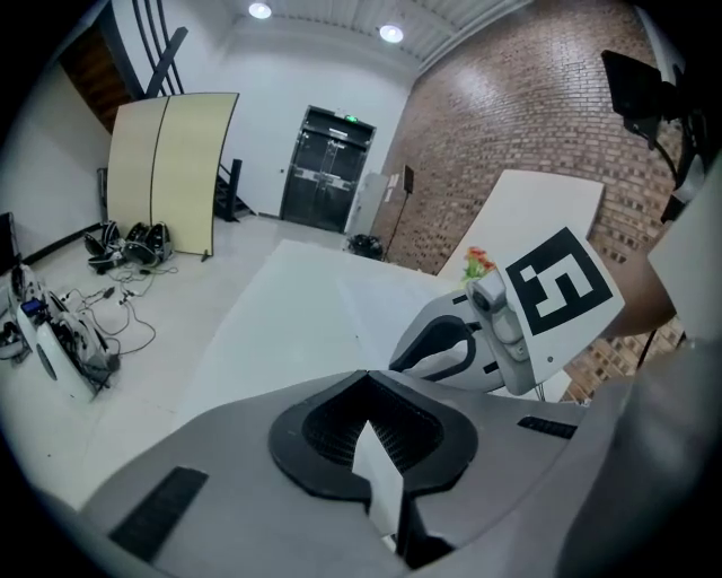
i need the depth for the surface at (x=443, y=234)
192.4 centimeters
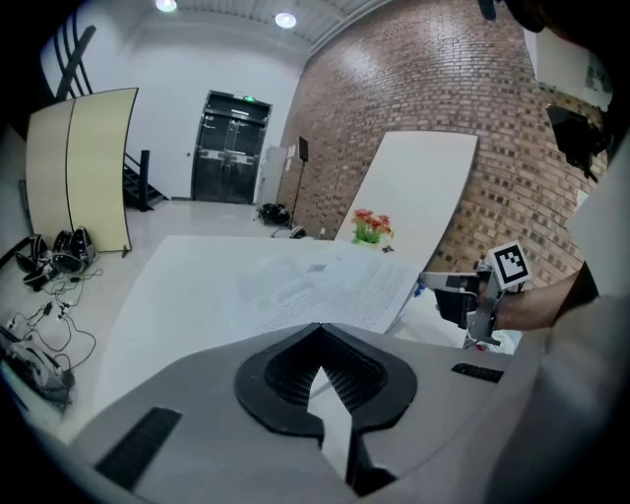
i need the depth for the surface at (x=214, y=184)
377.7 centimeters
